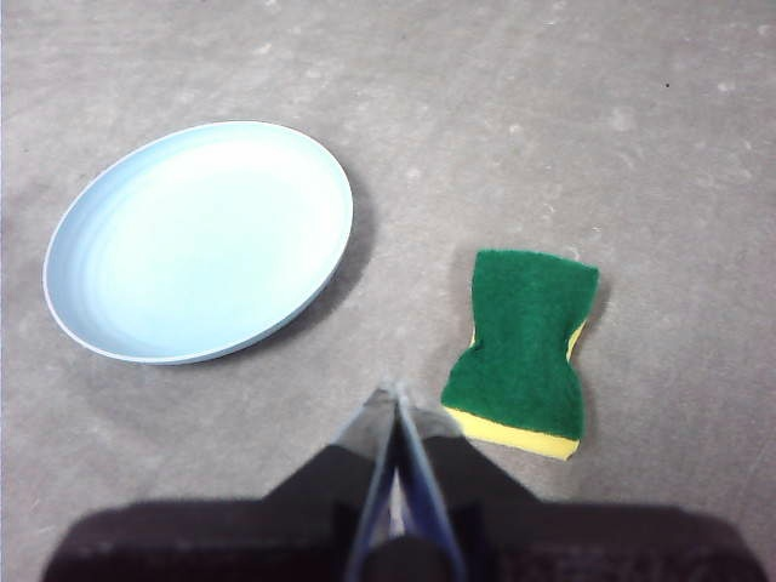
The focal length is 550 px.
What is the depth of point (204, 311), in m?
0.339
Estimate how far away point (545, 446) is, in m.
0.264
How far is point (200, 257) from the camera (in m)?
0.364
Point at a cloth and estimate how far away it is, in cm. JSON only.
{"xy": [525, 351], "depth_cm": 27.0}
